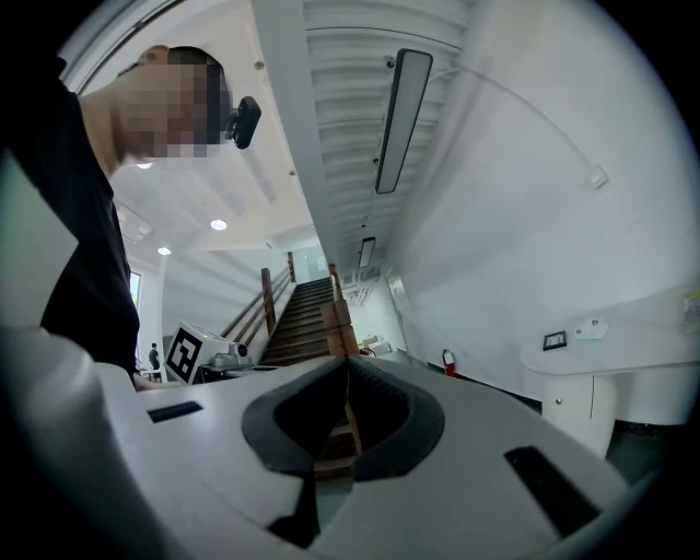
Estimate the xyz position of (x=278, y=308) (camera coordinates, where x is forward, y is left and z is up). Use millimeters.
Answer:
(3315, 1534, -651)

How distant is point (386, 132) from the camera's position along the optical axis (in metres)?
0.894

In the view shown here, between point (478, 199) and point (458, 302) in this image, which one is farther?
point (458, 302)

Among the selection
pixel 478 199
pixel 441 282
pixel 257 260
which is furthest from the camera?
pixel 257 260

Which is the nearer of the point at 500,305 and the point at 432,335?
the point at 500,305

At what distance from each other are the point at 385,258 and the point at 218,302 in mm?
3314

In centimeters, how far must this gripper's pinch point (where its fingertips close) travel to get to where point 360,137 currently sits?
168.8

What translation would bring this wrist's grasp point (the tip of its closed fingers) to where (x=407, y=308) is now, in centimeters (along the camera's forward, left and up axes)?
(305.9, -113.3, -55.7)

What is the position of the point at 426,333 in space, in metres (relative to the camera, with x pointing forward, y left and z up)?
(2.545, -1.252, -0.912)

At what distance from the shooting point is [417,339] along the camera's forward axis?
2.971 m

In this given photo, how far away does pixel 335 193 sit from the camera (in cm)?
178.9

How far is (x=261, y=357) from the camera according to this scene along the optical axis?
2.176 metres

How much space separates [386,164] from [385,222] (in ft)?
5.032

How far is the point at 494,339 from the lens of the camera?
113.2cm

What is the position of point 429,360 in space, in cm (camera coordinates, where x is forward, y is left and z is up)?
(256.8, -137.3, -143.7)

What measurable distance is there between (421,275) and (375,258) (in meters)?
1.579

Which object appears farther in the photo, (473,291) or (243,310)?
(243,310)

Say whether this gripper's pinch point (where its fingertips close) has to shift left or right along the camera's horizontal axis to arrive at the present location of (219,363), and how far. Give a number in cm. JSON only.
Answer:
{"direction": "left", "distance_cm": 15.3}

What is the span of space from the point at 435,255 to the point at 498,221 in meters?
0.937

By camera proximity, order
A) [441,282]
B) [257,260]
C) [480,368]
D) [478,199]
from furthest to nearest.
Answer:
[257,260] → [441,282] → [480,368] → [478,199]

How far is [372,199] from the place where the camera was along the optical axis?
2048 mm

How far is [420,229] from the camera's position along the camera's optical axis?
203.6cm

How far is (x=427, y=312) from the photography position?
2.378 m

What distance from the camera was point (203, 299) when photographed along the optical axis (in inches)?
57.41

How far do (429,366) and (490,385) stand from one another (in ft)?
4.735

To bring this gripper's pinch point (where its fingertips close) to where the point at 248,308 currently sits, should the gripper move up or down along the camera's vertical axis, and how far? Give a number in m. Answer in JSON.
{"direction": "down", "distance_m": 0.412}

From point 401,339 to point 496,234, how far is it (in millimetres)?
3465
